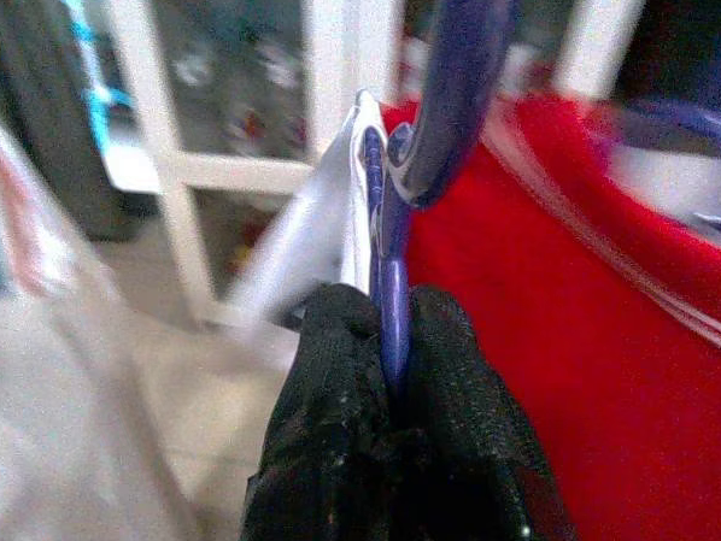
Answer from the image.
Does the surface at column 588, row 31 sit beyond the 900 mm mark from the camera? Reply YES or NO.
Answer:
NO.
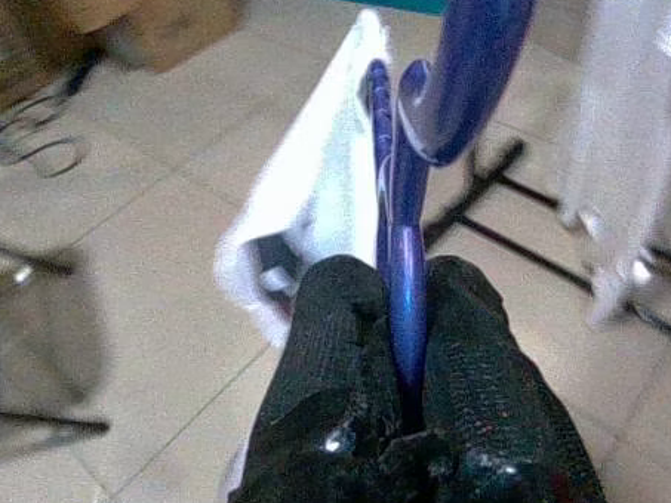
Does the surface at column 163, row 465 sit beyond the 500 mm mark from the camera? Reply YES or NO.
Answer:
YES.
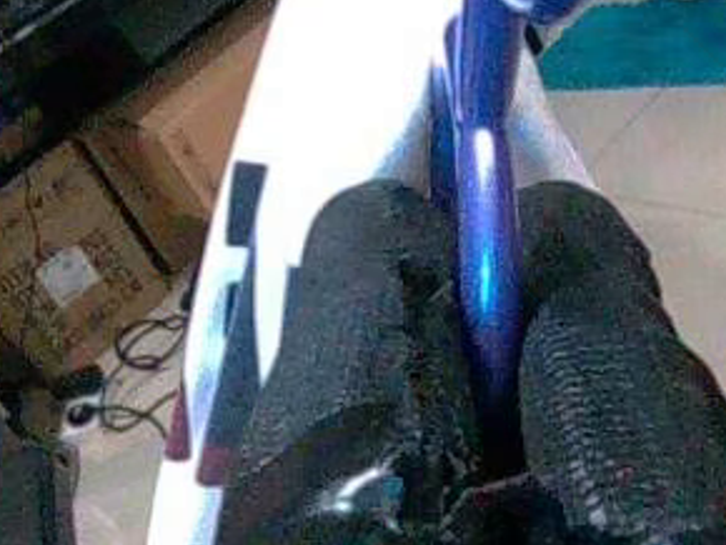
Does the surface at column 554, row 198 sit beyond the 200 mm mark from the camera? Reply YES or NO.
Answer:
NO.
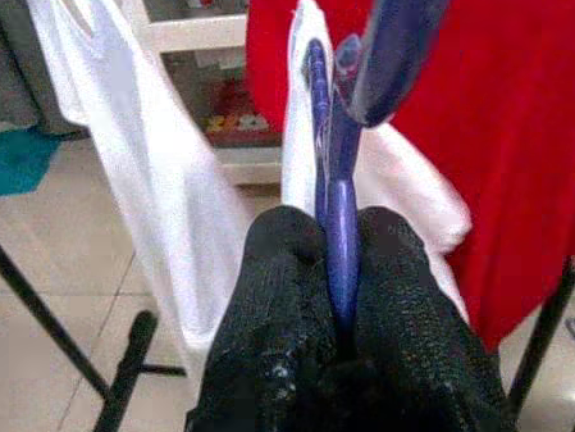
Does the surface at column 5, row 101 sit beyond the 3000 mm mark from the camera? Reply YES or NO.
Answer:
NO.
